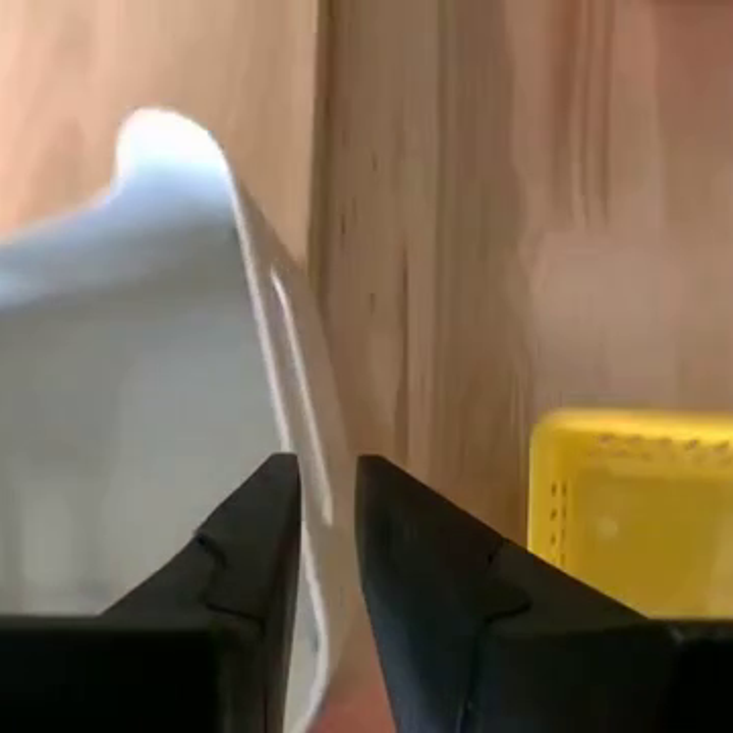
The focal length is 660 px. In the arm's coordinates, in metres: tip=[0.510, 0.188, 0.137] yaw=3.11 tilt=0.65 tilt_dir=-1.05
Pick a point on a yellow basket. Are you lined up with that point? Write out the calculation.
Yellow basket: at (723, 518)
Where the gripper would land if lowered straight down: (452, 494)
Gap right in the picture: about 0.084 m
Gap up in the picture: about -0.009 m
Picture right, in the arm's axes = (cos(yaw), sin(yaw)) = (cos(3.11), sin(3.11)) = (-1.000, 0.032)
Picture up, in the arm's axes = (-sin(yaw), cos(yaw)) = (-0.032, -1.000)
Move = gap right * picture right + gap up * picture up = 0.084 * (-1.000, 0.032) + (-0.009) * (-0.032, -1.000) = (-0.084, 0.012) m
Goal = tip + move = (0.510, 0.188) + (-0.084, 0.012) = (0.426, 0.200) m
Distance to move = sqrt((-0.084)^2 + 0.012^2) = 0.085 m
Lined up (within 0.02 m)? 0.085 >= 0.02, so no
